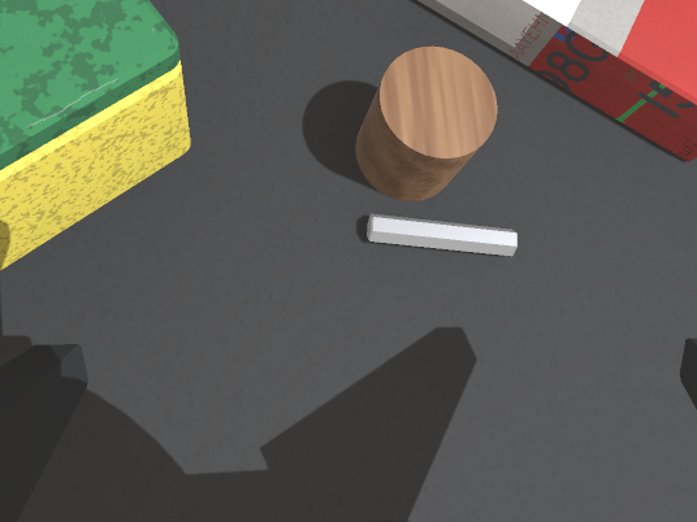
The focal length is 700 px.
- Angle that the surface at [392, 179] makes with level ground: 90°
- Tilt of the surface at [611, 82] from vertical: 0°
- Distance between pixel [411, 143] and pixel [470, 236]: 28 mm
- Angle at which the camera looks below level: 73°
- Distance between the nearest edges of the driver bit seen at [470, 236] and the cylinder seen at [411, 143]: 4 mm
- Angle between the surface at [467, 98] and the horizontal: 0°
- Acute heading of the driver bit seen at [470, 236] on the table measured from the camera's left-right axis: 4°
